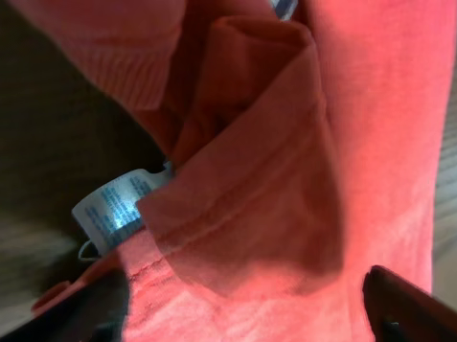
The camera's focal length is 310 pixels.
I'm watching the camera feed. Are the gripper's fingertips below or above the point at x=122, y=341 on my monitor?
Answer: In the 2D image, the gripper's fingertips are above the point at x=122, y=341.
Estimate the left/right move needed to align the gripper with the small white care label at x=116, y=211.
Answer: For the small white care label at x=116, y=211: 3.9 centimetres to the left.
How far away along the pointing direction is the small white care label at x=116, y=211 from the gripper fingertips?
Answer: Approximately 0.8 centimetres.
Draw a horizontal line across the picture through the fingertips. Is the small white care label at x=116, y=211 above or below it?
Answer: The small white care label at x=116, y=211 appears above the fingertips in the picture.
